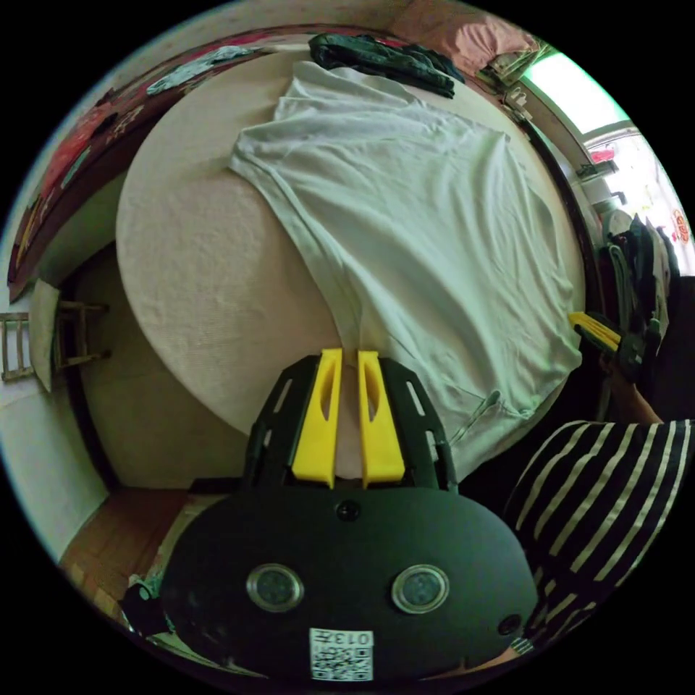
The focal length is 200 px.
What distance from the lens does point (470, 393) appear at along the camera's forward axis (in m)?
0.215

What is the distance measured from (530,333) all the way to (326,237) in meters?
0.316

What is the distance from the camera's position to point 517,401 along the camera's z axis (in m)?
0.243

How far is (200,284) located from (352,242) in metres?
0.143

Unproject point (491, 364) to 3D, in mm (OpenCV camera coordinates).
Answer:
(177, 14, 220)

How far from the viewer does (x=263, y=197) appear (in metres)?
0.149

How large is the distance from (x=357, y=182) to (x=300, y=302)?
0.460 ft

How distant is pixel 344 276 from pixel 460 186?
216mm

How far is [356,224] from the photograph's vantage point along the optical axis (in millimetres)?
169

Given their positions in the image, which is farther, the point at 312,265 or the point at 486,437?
the point at 486,437

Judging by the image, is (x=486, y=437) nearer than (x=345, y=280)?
No

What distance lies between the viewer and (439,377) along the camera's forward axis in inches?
7.90

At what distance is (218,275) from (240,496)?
0.173 metres

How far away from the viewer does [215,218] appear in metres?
0.141

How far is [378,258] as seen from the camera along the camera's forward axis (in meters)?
0.177

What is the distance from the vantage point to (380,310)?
17.2cm

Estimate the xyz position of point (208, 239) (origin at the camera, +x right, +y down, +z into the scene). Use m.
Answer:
(-0.130, -0.104, 0.142)

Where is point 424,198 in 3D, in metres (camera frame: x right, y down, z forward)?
(0.084, -0.176, 0.183)

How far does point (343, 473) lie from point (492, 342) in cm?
23.4

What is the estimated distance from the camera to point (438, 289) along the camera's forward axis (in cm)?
19.4
